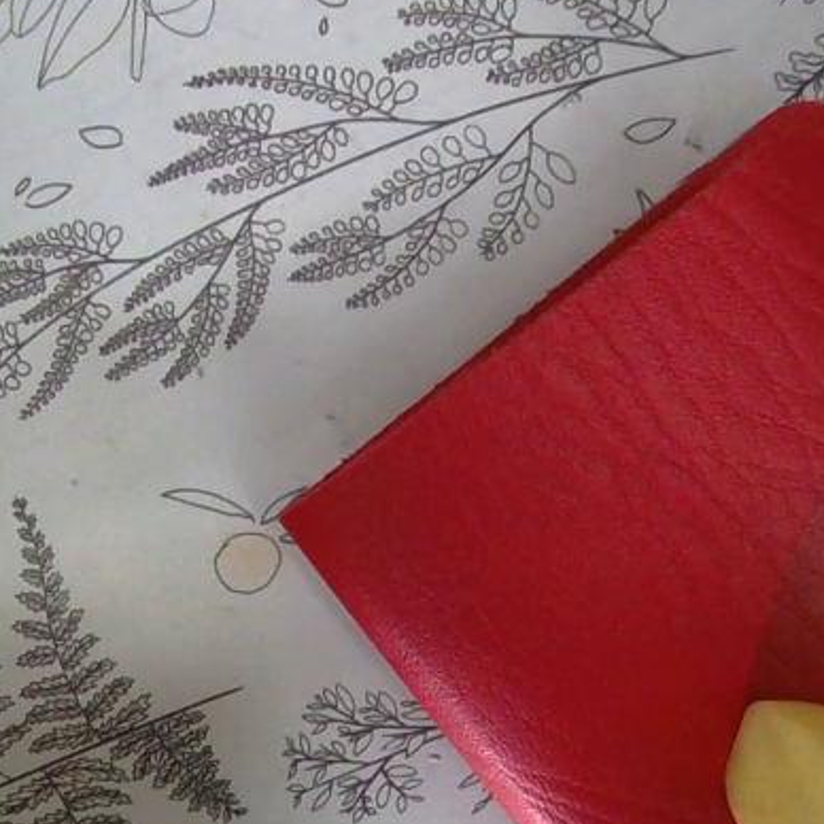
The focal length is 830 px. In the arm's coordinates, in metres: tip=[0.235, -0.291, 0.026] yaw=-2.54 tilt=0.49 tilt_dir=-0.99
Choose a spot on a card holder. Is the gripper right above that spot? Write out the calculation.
Card holder: pixel (684, 555)
Going straight down, the gripper lands at: (323, 721)
Error right in the image ≈ 0.040 m
Error up in the image ≈ 0.022 m
Image right, in the arm's axes = (cos(yaw), sin(yaw)) = (cos(-2.54), sin(-2.54)) = (-0.824, -0.566)
Image up, in the arm's axes = (-sin(yaw), cos(yaw)) = (0.566, -0.824)
Move = error right * image right + error up * image up = 0.040 * (-0.824, -0.566) + 0.022 * (0.566, -0.824) = (-0.021, -0.041) m
Goal = tip + move = (0.235, -0.291) + (-0.021, -0.041) = (0.214, -0.332) m
Length of the move = sqrt((-0.021)^2 + (-0.041)^2) = 0.046 m
Lined up (within 0.02 m)? 0.046 >= 0.02, so no
